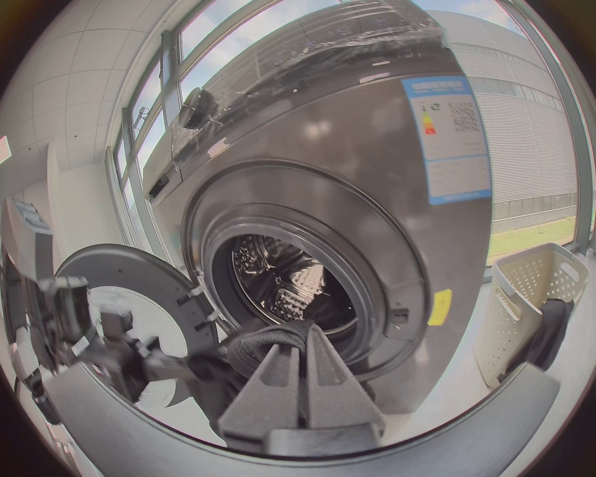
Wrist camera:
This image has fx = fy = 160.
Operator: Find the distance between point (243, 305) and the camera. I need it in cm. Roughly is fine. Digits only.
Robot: 38
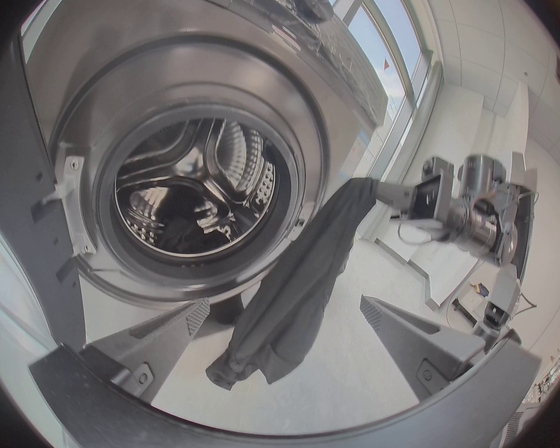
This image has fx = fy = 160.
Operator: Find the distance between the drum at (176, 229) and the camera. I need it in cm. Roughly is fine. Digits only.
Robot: 40
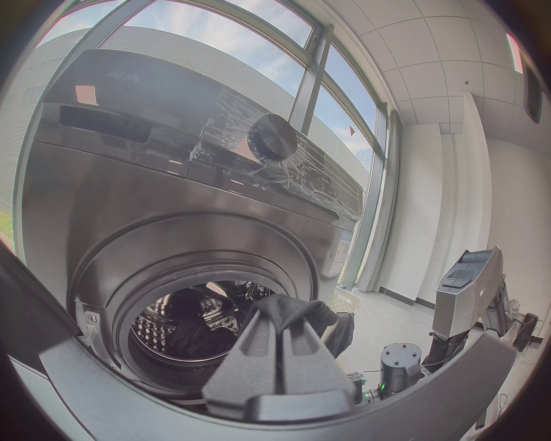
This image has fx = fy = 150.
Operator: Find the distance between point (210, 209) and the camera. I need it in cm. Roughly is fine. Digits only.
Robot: 15
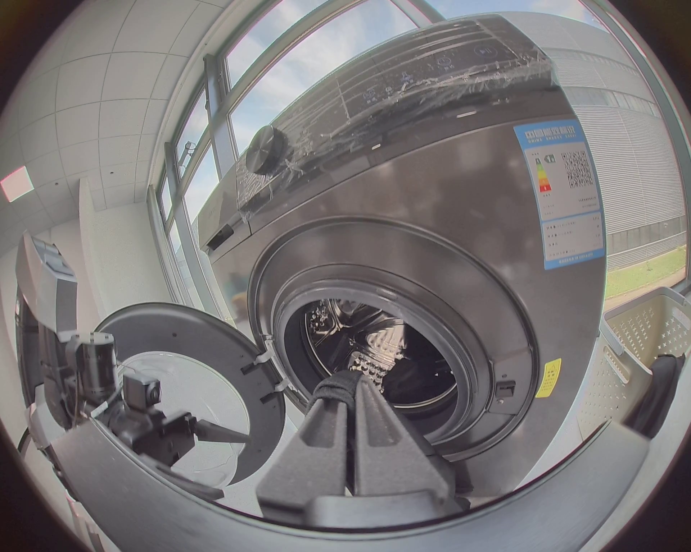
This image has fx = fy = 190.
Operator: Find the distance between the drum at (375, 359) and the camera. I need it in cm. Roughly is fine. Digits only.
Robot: 59
